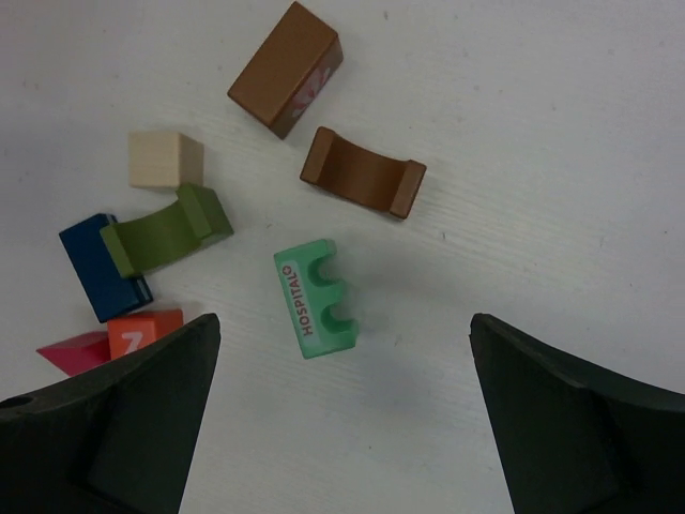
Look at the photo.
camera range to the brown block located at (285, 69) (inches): 8
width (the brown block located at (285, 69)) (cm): 4
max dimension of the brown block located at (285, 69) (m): 0.06
